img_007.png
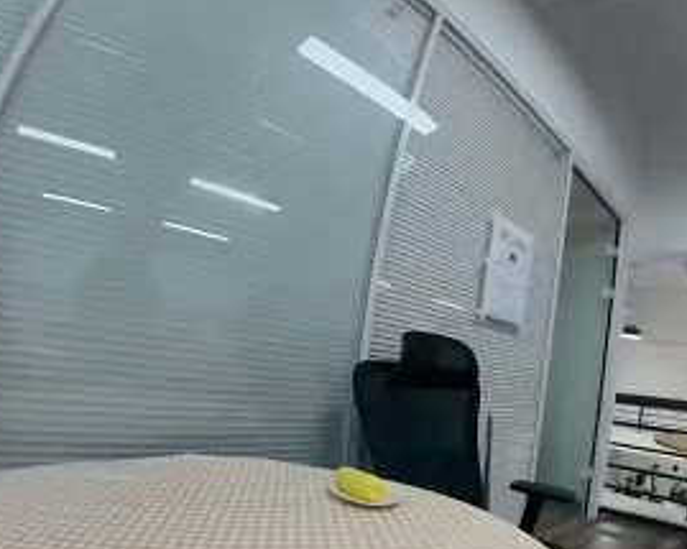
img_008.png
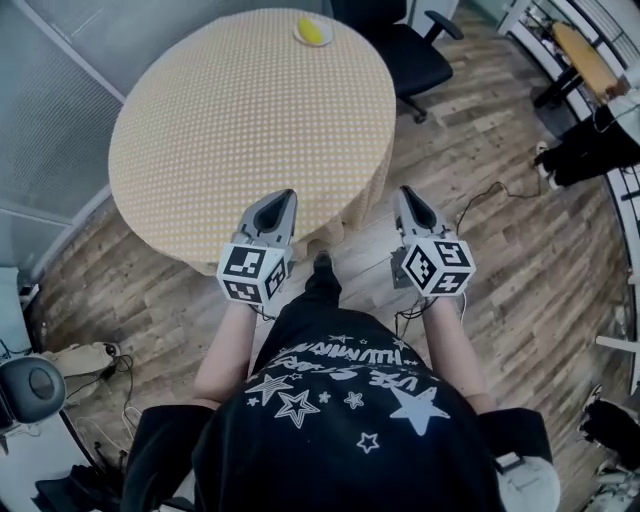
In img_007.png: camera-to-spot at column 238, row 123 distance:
3.7 ft.
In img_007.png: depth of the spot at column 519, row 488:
3.5 ft.
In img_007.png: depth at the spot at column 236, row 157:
3.7 ft.
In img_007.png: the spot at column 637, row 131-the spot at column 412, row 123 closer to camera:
The spot at column 412, row 123.
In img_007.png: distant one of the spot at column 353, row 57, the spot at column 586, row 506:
The spot at column 586, row 506.
